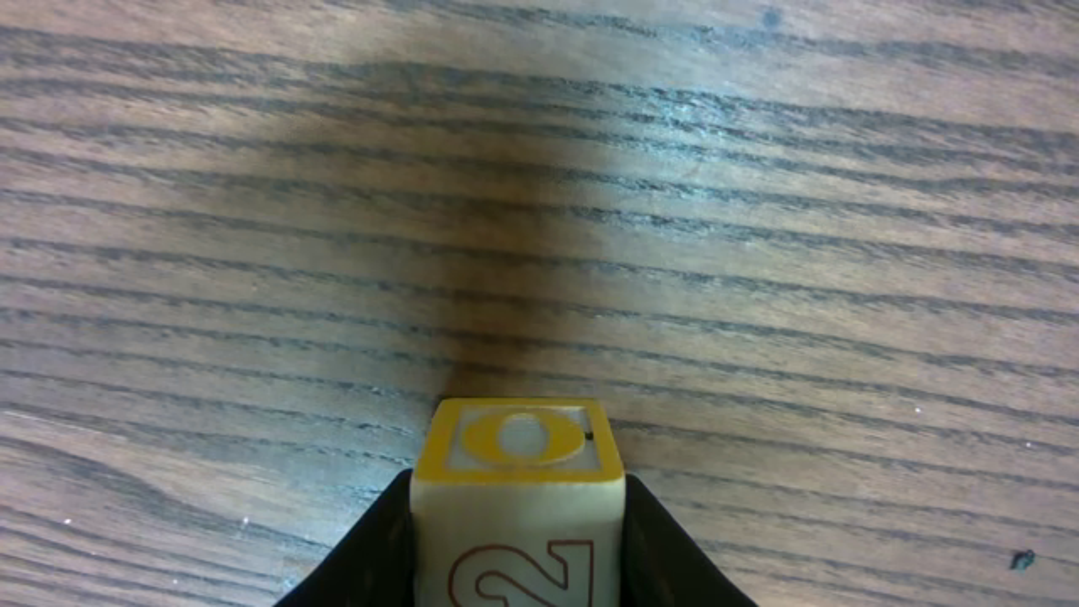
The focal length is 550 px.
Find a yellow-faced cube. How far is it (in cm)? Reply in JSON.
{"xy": [518, 478], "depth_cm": 7.6}
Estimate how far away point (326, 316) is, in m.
0.100
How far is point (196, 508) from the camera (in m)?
0.107
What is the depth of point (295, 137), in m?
0.094
